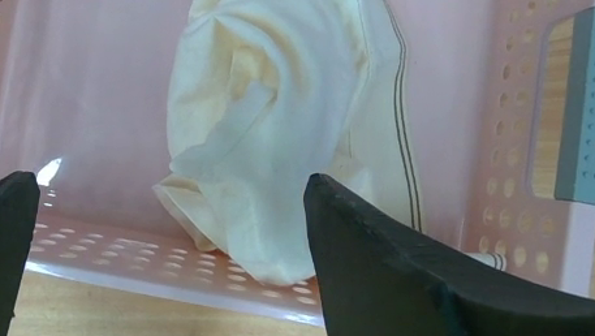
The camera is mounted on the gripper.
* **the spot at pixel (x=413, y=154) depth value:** 0.319 metres
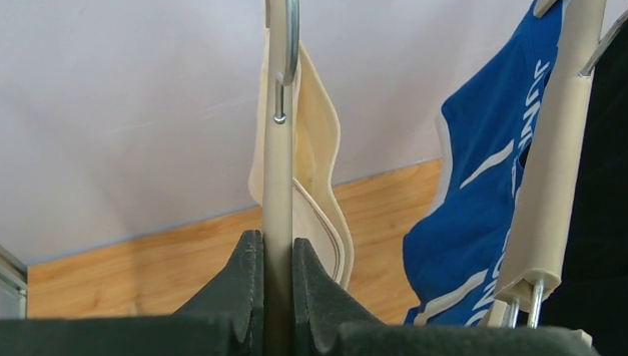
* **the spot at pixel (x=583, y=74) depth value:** 0.189 metres
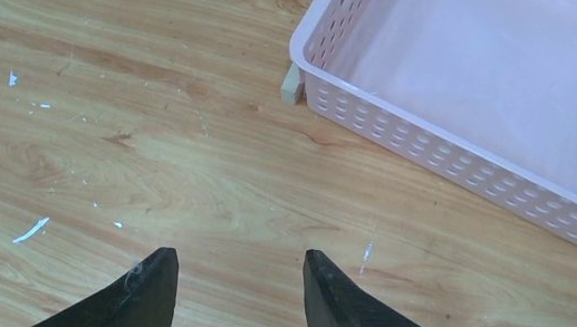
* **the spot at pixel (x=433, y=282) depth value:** 0.345 metres
